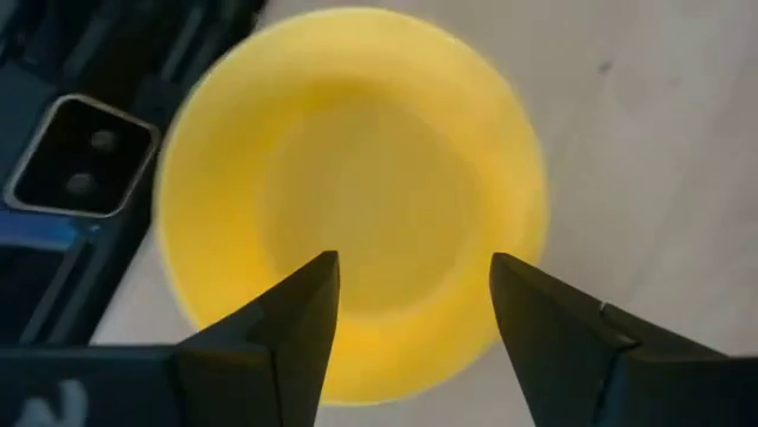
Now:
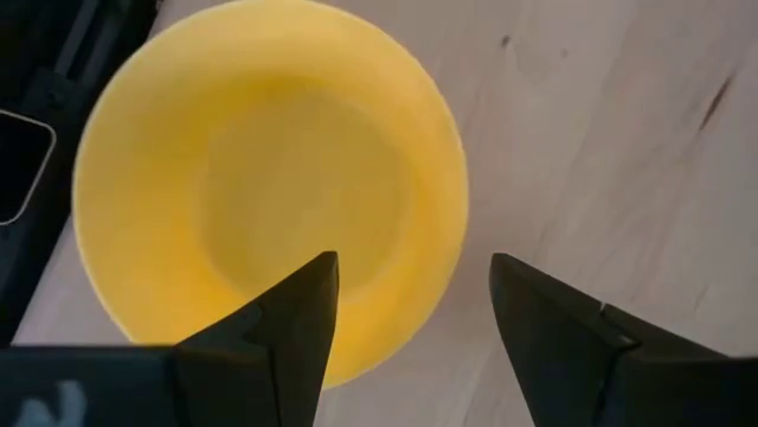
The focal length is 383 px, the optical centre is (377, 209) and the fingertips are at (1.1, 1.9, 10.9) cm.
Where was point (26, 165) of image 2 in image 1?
[129, 164]
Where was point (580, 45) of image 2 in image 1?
[689, 74]
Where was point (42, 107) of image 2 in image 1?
[149, 110]
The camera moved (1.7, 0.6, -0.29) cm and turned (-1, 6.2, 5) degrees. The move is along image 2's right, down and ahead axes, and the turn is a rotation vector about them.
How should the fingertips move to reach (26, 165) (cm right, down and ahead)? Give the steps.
In image 1: (129, 164)
Lens distortion: small
Corrected for the turn = (129, 164) rotated by (1, -6.2, -5) degrees = (61, 179)
Shift in x = 61 − 26 = 35 px
Pixels from centre = 61 − 377 = -316 px
Depth = (focal length × move right − pixels from centre × move ahead) ÷ shift = (383 × 1.7 − (-316) × (-0.29)) ÷ 35 = (651.1 − 91.64) ÷ 35 = 559.46 ÷ 35 = 16.0 cm
Right of the camera ≈ -14.8 cm
Down from the camera ≈ -1.9 cm
From the fingertips = (right, down, depth) − fingertips = (-14.8, -1.9, 16.0) − (1.1, 1.9, 10.9) = (-15.9, -3.8, 5.1) cm
Between the fingers? no
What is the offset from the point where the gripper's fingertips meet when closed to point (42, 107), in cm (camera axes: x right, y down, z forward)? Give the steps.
In image 1: (149, 110)
Lens distortion: small
Corrected for the turn = (149, 110) rotated by (1, -6.2, -5) degrees = (79, 119)
Shift in x = 79 − 42 = 37 px
Pixels from centre = 79 − 377 = -298 px
Depth = (focal length × move right − pixels from centre × move ahead) ÷ shift = (383 × 1.7 − (-298) × (-0.29)) ÷ 37 = (651.1 − 86.42) ÷ 37 = 564.68 ÷ 37 = 15.3 cm
Right of the camera ≈ -13.6 cm
Down from the camera ≈ -4.1 cm
From the fingertips = (right, down, depth) − fingertips = (-13.6, -4.1, 15.3) − (1.1, 1.9, 10.9) = (-14.7, -6.0, 4.4) cm
Between the fingers? no
